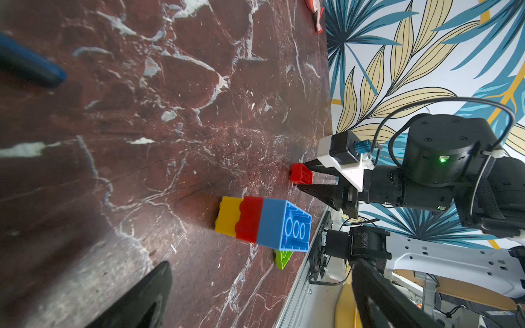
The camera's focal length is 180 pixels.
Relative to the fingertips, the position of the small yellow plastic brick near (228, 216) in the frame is higher.
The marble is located 4.8 inches from the end effector's fingertips.
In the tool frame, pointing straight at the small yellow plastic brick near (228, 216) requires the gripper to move down.
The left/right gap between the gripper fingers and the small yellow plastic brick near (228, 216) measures 1.2 inches to the left.
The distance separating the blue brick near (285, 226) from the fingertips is 1.7 inches.
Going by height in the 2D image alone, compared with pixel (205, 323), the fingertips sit higher.
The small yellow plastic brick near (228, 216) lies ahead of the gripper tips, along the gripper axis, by 2.6 inches.
